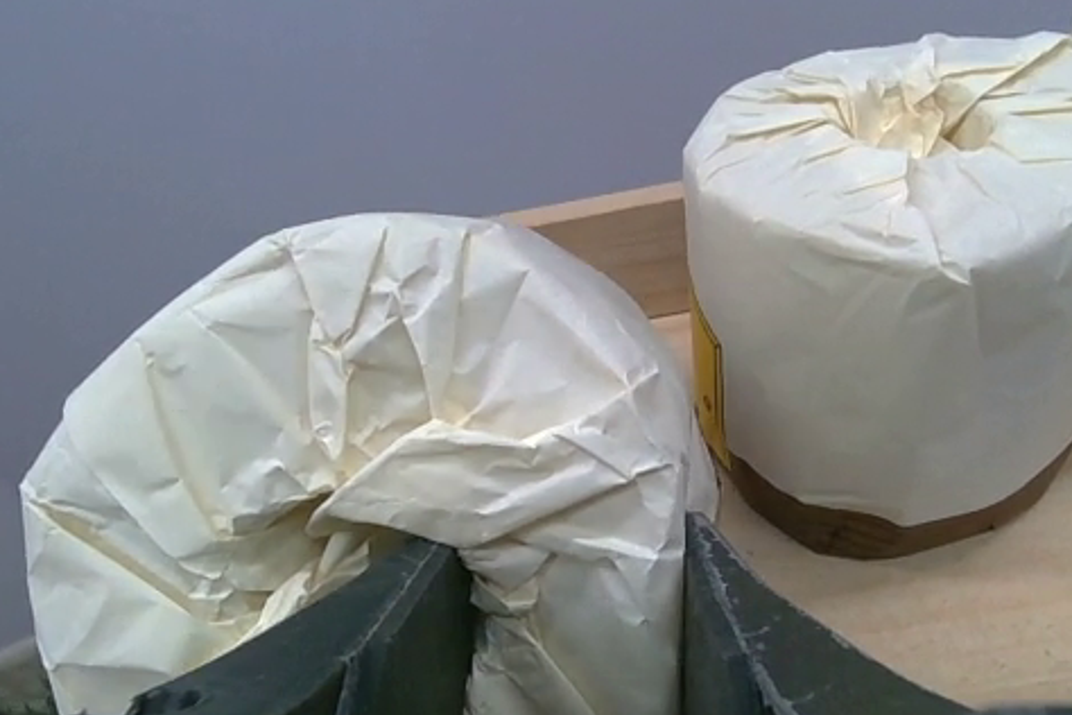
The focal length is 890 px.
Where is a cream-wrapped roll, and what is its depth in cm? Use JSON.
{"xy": [921, 216], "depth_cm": 18.8}
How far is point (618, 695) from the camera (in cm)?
12.3
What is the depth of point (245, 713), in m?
0.07
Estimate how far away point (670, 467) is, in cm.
12.6
